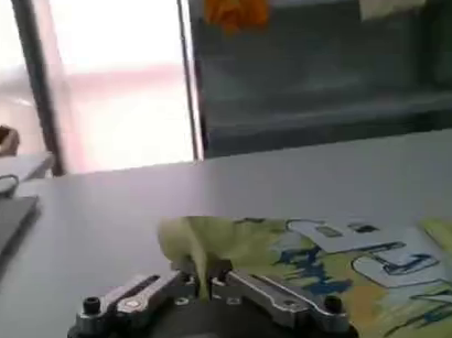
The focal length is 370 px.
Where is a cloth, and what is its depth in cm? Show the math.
Pixel: (237, 10)
Edge pixels: (204, 3), (268, 3)
Size in pixels = 268 − 204 = 64 px
Physical size ≈ 18.4 cm
Distance from the camera = focal length × physical size ÷ size in pixels = 370 × 18.4 ÷ 64 = 106.4 cm
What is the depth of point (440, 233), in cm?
31.9
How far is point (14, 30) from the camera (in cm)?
164.1
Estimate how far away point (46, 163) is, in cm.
76.3
